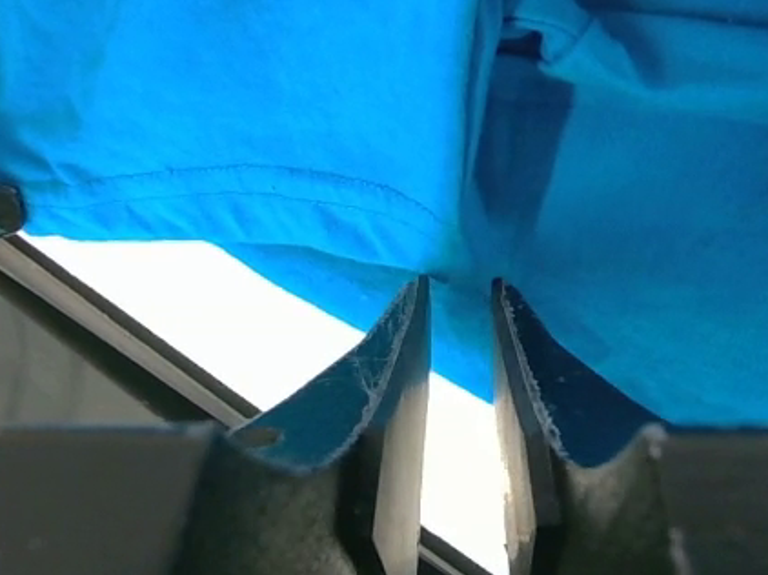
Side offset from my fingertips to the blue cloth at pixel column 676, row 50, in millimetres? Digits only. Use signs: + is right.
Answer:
+36
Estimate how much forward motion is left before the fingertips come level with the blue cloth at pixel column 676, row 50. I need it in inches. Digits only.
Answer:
0.5
